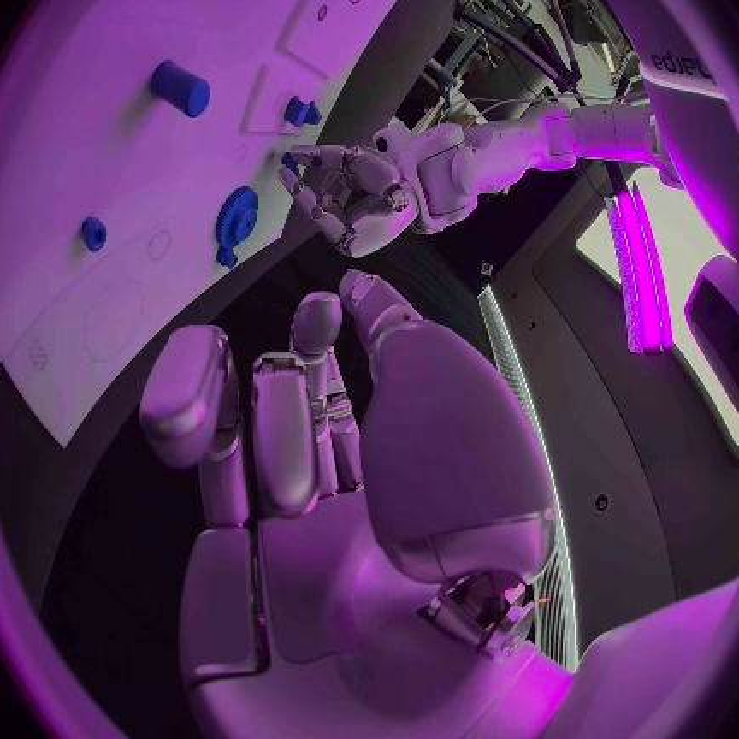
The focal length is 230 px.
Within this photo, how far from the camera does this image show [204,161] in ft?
0.418

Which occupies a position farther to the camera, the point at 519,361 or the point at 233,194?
the point at 519,361

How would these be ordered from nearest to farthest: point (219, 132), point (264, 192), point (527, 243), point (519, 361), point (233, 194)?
1. point (219, 132)
2. point (233, 194)
3. point (264, 192)
4. point (519, 361)
5. point (527, 243)

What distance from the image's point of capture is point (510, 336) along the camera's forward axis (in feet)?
7.311

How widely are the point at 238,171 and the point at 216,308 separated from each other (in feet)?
0.616

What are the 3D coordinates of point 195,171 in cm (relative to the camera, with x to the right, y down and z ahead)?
(-14.0, -12.3, 12.5)

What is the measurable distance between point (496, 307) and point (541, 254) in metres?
0.804

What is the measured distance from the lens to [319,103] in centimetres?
20.9

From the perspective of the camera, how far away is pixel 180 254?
16.4 centimetres

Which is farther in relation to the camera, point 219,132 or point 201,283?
point 201,283

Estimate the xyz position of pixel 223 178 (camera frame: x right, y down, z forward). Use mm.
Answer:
(-139, -142, 162)

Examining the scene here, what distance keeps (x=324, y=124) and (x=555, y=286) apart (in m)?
2.624

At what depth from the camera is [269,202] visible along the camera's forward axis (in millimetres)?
276

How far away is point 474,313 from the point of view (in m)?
2.514

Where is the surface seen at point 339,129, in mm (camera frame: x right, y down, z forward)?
(-55, -333, 312)

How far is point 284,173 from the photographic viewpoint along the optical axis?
21.8 cm

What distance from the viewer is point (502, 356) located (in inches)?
87.24

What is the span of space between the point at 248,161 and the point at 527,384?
7.506 ft

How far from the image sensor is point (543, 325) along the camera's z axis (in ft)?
6.190

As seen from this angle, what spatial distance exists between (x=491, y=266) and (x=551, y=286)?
1028 mm

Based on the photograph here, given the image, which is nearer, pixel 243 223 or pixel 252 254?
pixel 243 223

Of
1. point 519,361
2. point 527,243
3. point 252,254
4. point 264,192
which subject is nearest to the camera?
point 264,192

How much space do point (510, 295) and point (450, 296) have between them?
0.951 metres
